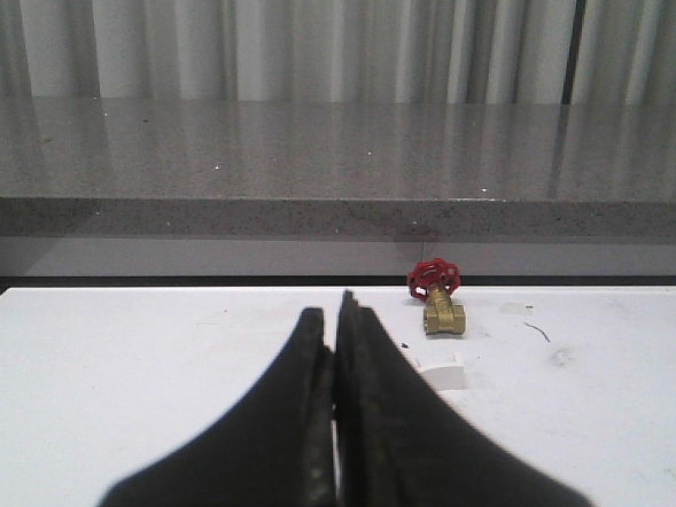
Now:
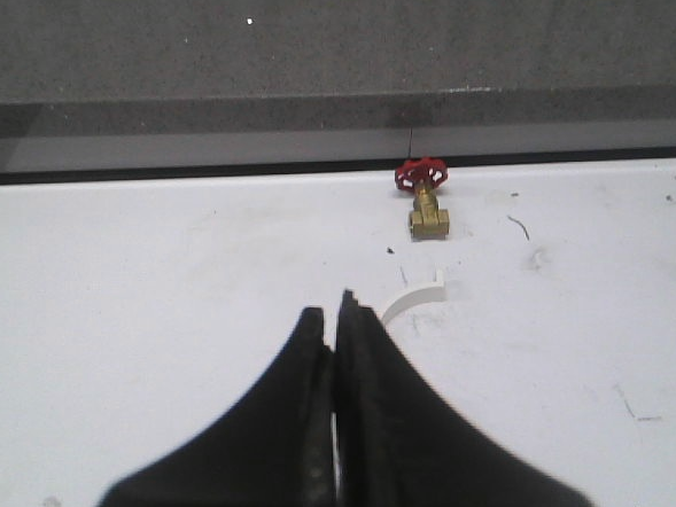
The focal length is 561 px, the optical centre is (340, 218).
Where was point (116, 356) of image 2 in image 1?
[103, 424]
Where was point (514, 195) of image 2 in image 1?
[529, 307]
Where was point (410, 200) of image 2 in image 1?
[423, 305]
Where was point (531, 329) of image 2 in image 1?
[564, 416]
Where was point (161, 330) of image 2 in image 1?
[156, 403]
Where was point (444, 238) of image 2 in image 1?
[461, 336]
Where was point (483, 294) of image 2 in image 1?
[507, 384]
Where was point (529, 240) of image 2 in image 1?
[549, 342]
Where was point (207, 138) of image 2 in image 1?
[226, 242]
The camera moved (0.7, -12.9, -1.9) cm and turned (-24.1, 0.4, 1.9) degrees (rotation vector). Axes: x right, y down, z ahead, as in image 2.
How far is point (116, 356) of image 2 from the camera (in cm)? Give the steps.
In image 1: (103, 424)
Lens distortion: small
With the camera's turn undone = (103, 424) rotated by (24.1, -0.4, -1.9) degrees = (116, 187)
Disparity in y = 187 - 356 = -169 px
Pixels from centre = 187 - 218 = -31 px
Depth = (focal length * move down - pixels from centre * move ahead) / disparity = (561 * (-12.9) - (-31) * (-1.9)) / (-169) = (-7236.9 - 58.9) / (-169) = -7295.8 / (-169) = 43.2 cm
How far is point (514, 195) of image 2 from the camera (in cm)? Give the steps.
In image 1: (529, 307)
Lens distortion: small
With the camera's turn undone = (529, 307) rotated by (24.1, -0.4, -1.9) degrees = (528, 60)
Disparity in y = 60 - 195 = -135 px
Pixels from centre = 60 - 218 = -158 px
Depth = (focal length * move down - pixels from centre * move ahead) / disparity = (561 * (-12.9) - (-158) * (-1.9)) / (-135) = (-7236.9 - 300.2) / (-135) = -7537.1 / (-135) = 55.8 cm
